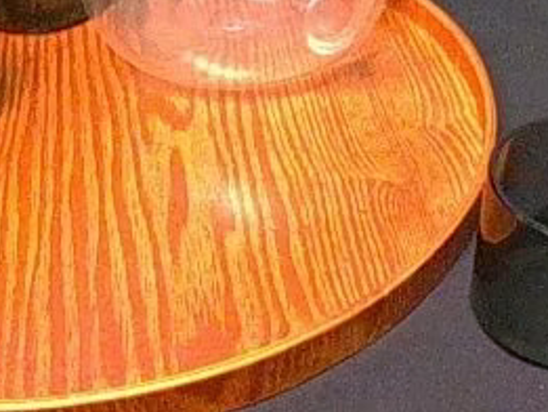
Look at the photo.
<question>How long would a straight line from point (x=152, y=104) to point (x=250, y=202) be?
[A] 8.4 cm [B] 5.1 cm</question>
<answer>A</answer>
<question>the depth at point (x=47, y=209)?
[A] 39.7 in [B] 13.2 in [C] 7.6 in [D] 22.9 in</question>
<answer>B</answer>
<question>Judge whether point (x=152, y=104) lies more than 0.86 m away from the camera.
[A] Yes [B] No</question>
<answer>B</answer>
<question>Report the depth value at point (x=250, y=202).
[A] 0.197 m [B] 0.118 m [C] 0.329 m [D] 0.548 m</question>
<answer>C</answer>
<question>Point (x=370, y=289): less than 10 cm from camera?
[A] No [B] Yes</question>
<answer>A</answer>
